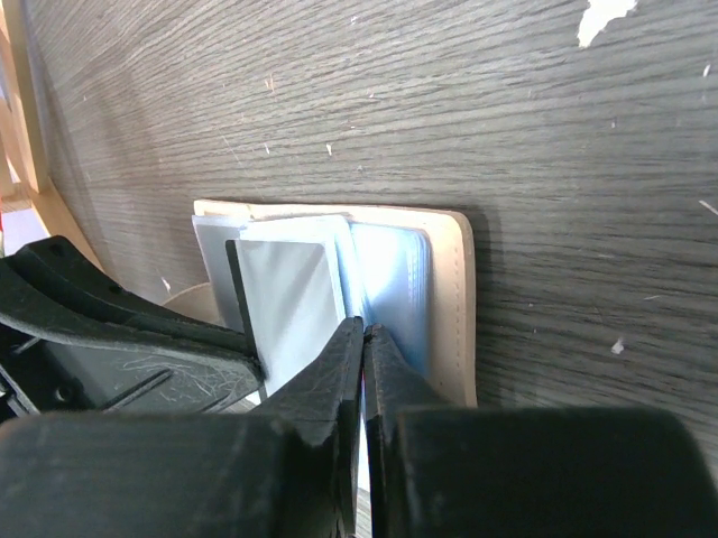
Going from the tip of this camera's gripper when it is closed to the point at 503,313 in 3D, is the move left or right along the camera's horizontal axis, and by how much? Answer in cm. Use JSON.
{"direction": "right", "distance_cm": 3.4}

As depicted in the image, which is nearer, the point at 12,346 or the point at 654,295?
the point at 654,295

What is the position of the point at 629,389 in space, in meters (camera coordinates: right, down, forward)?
(0.056, 0.025, 0.098)

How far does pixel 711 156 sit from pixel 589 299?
3.5 cm

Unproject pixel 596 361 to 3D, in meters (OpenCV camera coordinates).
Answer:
(0.051, 0.020, 0.102)

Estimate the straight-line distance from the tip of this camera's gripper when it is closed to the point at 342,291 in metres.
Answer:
0.014

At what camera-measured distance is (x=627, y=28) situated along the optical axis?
79 millimetres

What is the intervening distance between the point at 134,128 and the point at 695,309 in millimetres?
262

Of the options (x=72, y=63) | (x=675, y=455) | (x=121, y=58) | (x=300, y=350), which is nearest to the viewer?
(x=675, y=455)

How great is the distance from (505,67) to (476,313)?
58 millimetres

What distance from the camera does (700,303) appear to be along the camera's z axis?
83mm

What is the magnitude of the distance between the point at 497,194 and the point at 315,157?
0.066 metres

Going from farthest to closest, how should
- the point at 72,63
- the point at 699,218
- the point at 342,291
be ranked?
the point at 72,63
the point at 342,291
the point at 699,218

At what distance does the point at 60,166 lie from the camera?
41.0cm

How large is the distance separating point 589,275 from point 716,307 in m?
0.022

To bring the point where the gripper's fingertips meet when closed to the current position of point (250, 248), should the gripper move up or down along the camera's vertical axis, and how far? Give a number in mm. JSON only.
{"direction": "up", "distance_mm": 28}

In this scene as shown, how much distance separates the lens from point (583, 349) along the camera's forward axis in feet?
0.338

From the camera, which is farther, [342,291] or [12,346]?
[12,346]

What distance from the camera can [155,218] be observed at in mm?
280

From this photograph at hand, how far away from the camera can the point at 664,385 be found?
9.2 cm

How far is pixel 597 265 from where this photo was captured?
95mm

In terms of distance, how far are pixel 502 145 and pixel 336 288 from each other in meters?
0.070

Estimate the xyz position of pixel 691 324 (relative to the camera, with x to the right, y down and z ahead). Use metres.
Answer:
(0.060, 0.010, 0.085)

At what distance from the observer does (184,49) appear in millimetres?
193

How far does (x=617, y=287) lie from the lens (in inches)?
3.68

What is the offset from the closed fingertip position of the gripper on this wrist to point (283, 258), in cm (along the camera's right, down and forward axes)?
(-2.7, -2.4, 1.9)

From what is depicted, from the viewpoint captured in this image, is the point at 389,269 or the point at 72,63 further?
the point at 72,63
